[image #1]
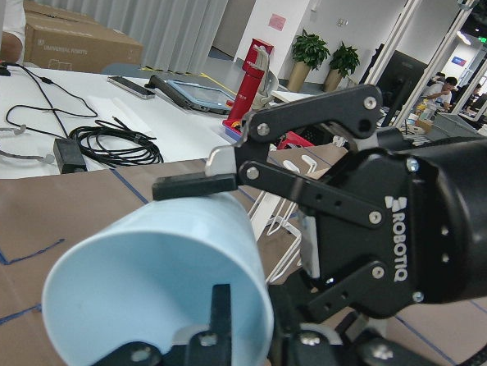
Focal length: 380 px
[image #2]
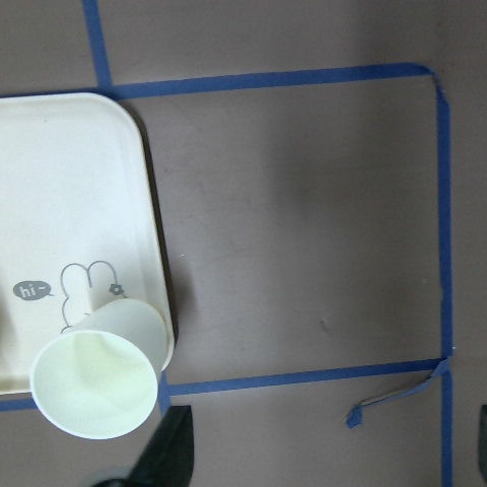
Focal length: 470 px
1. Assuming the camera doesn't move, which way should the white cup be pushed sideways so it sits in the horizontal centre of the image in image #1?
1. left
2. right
2
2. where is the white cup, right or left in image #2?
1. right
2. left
2
